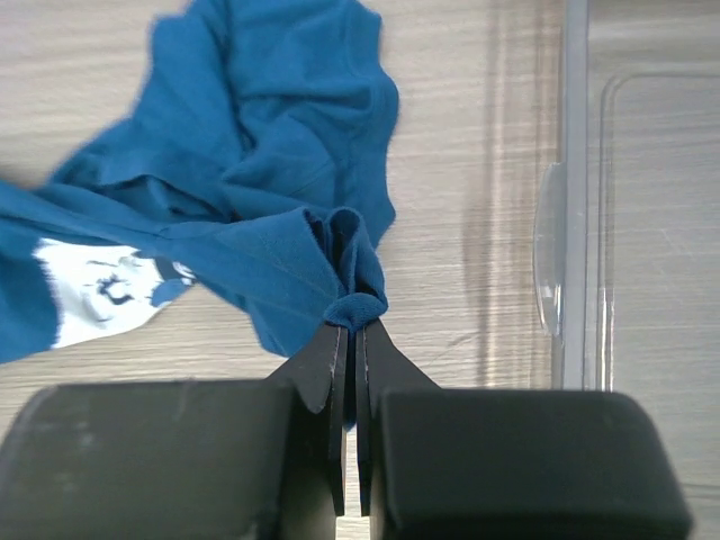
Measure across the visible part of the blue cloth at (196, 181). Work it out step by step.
Actual size ≈ 25.6 cm
Edge pixels: (48, 181), (385, 181)
Size in pixels = 385 - 48 = 337 px
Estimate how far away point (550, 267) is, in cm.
31.3
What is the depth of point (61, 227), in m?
0.299
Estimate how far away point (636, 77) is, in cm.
32.0
